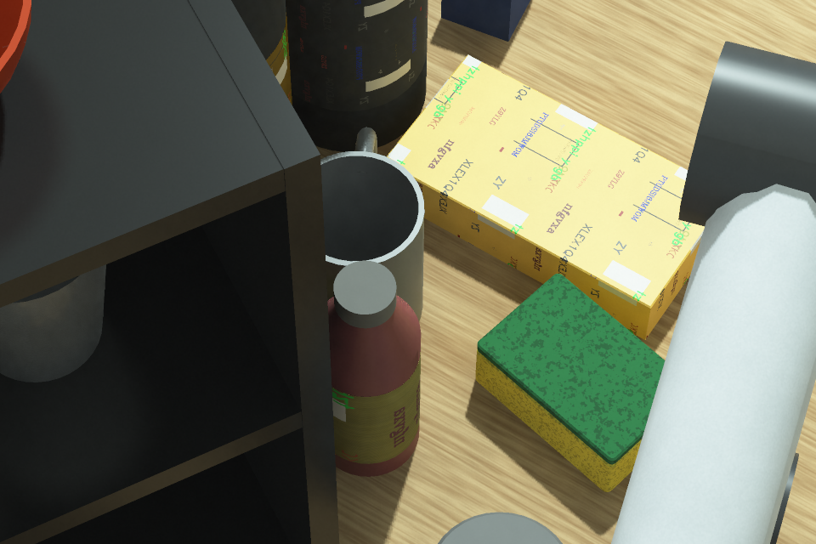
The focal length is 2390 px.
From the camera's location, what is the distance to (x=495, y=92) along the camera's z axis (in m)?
1.33

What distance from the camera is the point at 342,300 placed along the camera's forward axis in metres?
1.13

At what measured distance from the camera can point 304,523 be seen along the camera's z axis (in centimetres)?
114.6

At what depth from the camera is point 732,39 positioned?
1.40m

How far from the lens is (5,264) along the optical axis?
0.85 meters

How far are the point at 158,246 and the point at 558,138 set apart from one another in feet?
1.03

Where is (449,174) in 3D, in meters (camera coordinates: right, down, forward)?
(0.023, -0.053, 1.305)

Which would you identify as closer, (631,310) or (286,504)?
(286,504)

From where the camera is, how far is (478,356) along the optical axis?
125.2 cm

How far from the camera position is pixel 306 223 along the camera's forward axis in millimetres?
914

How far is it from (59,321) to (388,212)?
31.6cm

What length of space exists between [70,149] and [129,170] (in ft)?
0.08

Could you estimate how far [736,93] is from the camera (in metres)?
0.68

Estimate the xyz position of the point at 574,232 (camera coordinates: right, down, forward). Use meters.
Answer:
(0.089, -0.021, 1.285)

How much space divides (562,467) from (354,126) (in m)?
0.23

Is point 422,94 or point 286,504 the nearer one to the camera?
point 286,504

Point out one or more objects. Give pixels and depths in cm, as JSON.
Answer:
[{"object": "bottle", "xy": [373, 371], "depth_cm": 115.7}, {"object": "box", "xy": [552, 193], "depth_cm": 129.9}]

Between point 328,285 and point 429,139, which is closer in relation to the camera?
point 328,285
